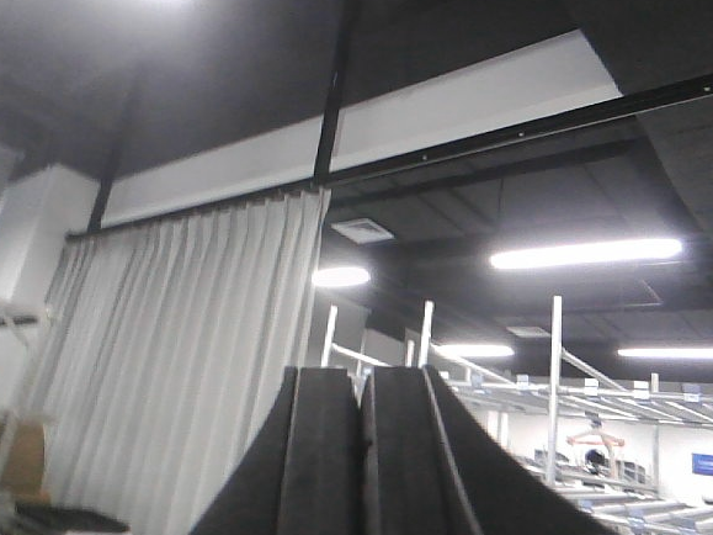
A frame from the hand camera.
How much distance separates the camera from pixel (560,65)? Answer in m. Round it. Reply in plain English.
The camera is 1.7 metres from pixel (560,65).
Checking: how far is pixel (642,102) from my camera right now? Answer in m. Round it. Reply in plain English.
About 1.5 metres from the camera.
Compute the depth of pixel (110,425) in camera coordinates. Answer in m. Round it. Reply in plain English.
Close to 2.3 metres.
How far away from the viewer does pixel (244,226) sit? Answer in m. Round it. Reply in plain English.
The camera is 2.3 metres from pixel (244,226).
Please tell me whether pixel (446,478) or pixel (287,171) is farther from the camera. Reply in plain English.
Pixel (287,171) sits farther back.
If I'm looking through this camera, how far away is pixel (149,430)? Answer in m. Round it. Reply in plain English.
Somewhere near 2.1 metres.
